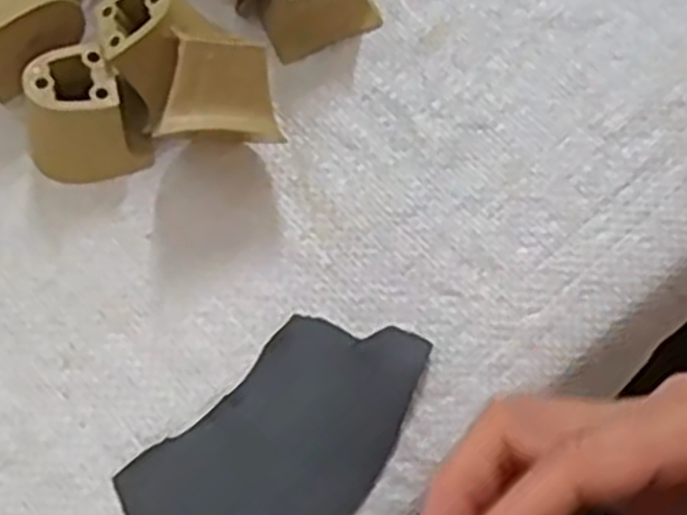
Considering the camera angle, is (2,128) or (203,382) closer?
(203,382)

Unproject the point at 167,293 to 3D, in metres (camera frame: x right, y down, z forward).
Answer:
(-0.065, 0.013, 0.338)

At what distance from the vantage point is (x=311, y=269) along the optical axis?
13.28 inches

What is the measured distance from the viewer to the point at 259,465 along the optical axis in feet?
1.005

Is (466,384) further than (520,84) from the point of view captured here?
No

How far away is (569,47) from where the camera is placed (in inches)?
14.37

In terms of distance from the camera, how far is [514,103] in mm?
357

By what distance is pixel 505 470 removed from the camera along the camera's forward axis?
0.806 feet

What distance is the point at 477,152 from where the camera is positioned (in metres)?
0.350

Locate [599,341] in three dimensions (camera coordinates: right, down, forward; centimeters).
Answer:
(9.2, 3.0, 32.5)

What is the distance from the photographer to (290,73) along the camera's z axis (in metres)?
0.368

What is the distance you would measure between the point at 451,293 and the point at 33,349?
0.502ft

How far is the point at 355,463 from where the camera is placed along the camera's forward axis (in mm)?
307

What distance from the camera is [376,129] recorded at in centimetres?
35.7

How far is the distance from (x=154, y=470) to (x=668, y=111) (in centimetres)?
23.3

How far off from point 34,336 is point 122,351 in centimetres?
3.3

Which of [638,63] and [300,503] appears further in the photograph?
[638,63]

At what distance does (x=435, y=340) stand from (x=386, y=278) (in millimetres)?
29

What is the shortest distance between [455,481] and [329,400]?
0.078 meters

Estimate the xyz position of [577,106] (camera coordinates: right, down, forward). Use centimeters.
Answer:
(9.1, -5.9, 35.6)

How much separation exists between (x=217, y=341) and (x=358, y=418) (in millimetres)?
59
